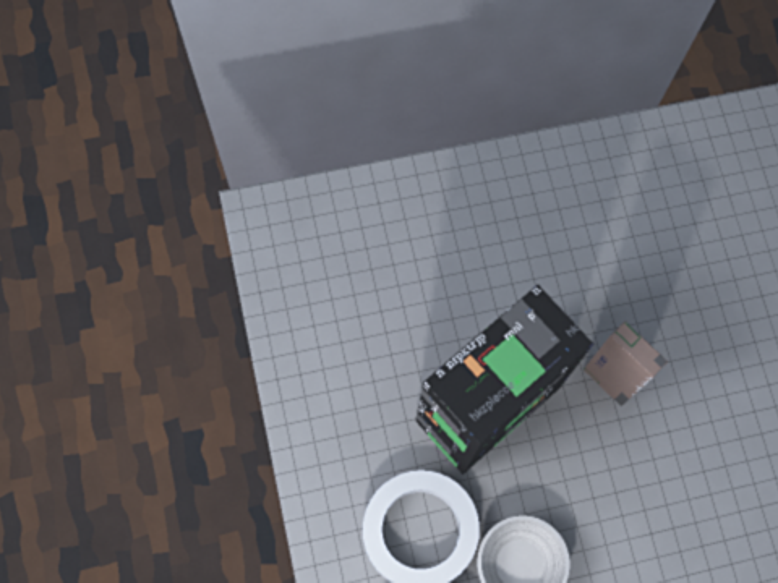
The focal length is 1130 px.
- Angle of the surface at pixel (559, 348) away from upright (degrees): 90°
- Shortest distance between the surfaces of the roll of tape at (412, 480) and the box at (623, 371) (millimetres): 179 mm
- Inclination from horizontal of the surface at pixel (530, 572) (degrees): 1°
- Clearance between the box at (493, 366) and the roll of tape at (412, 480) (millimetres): 14 mm
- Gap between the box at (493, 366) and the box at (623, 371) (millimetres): 32 mm
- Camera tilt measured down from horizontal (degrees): 73°
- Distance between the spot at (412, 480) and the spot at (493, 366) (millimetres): 192 mm
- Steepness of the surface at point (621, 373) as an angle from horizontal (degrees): 90°
